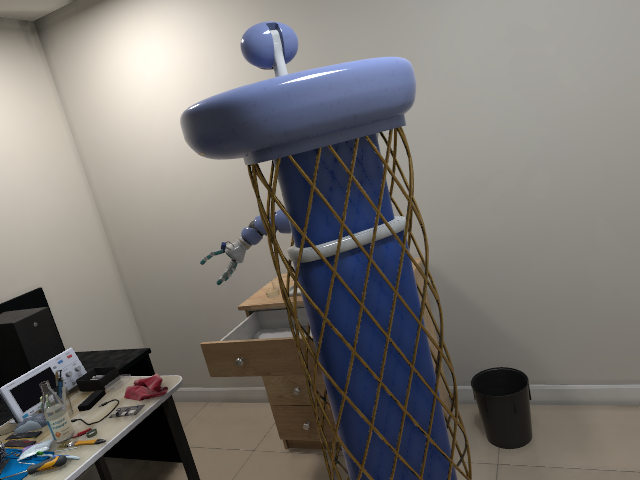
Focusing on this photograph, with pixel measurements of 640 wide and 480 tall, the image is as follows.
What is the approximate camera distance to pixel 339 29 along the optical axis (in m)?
2.23

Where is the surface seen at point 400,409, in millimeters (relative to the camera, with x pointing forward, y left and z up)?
(1349, -220, -463)

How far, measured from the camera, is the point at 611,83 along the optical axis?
6.242ft

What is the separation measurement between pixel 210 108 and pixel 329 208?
352 millimetres

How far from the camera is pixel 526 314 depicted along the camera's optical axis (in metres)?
2.28

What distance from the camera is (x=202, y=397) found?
320.4 cm

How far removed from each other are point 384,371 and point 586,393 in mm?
1455

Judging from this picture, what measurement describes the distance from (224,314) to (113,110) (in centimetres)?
134.6

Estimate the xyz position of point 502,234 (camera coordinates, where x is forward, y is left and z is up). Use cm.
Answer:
(221.6, -81.9, 2.5)

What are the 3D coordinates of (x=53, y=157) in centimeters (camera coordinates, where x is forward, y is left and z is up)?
(287.3, 155.2, 48.0)

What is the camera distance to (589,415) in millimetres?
2205

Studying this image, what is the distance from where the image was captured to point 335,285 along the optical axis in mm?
1241

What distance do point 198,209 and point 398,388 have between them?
5.970ft

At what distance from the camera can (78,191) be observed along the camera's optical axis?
3.00 metres

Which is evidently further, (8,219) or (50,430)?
(8,219)

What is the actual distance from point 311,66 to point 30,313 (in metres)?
1.73

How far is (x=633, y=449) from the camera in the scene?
76.84 inches

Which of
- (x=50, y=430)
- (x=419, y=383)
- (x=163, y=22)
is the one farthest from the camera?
(x=163, y=22)

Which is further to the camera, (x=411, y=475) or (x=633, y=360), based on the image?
(x=633, y=360)

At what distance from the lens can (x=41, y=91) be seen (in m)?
2.86

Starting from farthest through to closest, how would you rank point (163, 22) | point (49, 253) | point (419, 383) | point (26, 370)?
1. point (49, 253)
2. point (163, 22)
3. point (26, 370)
4. point (419, 383)

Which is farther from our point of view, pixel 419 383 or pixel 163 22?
pixel 163 22

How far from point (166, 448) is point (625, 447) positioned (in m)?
2.16
